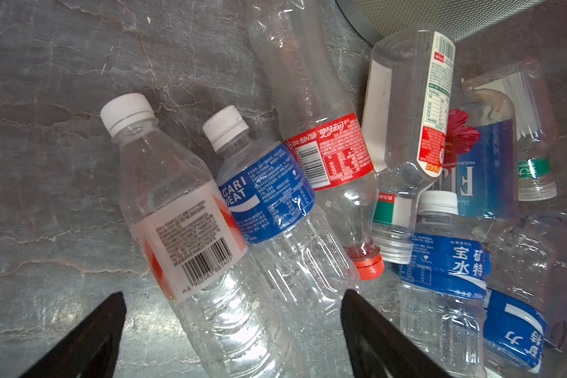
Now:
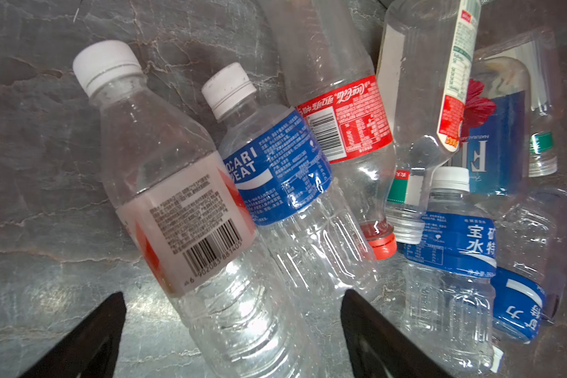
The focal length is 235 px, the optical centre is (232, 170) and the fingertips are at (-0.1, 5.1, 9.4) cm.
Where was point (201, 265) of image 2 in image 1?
[197, 276]
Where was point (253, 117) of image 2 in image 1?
[246, 149]
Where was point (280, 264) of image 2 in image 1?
[270, 279]
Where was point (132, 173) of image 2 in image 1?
[142, 199]
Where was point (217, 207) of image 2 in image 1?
[211, 227]
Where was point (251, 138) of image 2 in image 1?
[242, 169]
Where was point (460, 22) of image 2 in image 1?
[434, 62]
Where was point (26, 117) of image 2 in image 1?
[61, 151]
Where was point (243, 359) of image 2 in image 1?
[232, 361]
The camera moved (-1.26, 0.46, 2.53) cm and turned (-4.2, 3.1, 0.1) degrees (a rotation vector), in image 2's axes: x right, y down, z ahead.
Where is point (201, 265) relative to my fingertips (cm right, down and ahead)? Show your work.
In image 1: (197, 276)
Lens distortion: small
Corrected for the turn = (197, 276) rotated by (4.2, -3.1, -0.1) degrees = (185, 257)
Shift in x = 185 - 201 = -16 px
Pixels from centre = 185 - 232 = -47 px
Depth = (focal length * move right - pixels from centre * move ahead) / shift = (235 * (-1.26) - (-47) * 2.53) / (-16) = (-296.1 - (-118.91)) / (-16) = -177.19 / (-16) = 11.1 cm
Right of the camera ≈ -1.5 cm
Down from the camera ≈ 4.2 cm
Offset = (right, down, depth) - fingertips = (-1.5, 4.2, 11.1) - (-0.1, 5.1, 9.4) = (-1.4, -0.9, 1.7) cm
Would closing now pinch that exact spot? no
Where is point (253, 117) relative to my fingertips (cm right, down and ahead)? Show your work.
In image 1: (246, 149)
Lens distortion: small
Corrected for the turn = (246, 149) rotated by (4.2, -3.1, -0.1) degrees = (233, 132)
Shift in x = 233 - 253 = -20 px
Pixels from centre = 233 - 232 = 1 px
Depth = (focal length * move right - pixels from centre * move ahead) / shift = (235 * (-1.26) - 1 * 2.53) / (-20) = (-296.1 - 2.53) / (-20) = -298.63 / (-20) = 14.9 cm
Right of the camera ≈ 1.3 cm
Down from the camera ≈ -3.2 cm
Offset = (right, down, depth) - fingertips = (1.3, -3.2, 14.9) - (-0.1, 5.1, 9.4) = (1.4, -8.3, 5.5) cm
Would closing now pinch that exact spot? no
